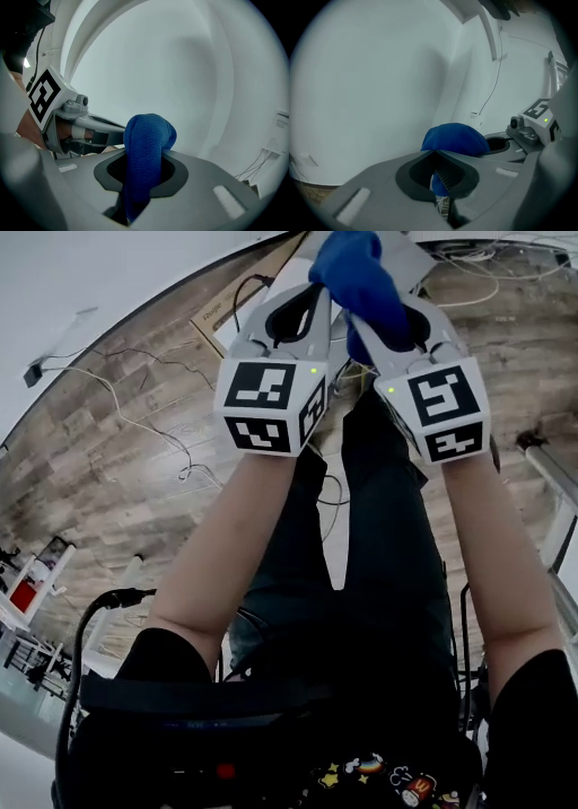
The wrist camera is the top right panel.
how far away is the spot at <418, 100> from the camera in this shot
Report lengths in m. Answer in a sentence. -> The scene depth at the spot at <418, 100> is 0.33 m.
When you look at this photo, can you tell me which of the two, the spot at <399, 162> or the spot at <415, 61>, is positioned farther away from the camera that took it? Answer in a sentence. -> From the camera's viewpoint, the farther of the spot at <399, 162> and the spot at <415, 61> is the spot at <415, 61>.
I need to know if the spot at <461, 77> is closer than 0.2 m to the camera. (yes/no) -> no
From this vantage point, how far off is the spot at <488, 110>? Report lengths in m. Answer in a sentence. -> The distance from the camera to the spot at <488, 110> comes out to 0.70 m.
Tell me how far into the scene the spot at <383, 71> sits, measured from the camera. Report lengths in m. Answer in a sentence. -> The spot at <383, 71> is at a depth of 0.18 m.
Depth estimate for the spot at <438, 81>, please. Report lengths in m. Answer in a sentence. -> The camera sees the spot at <438, 81> at a depth of 0.36 m.
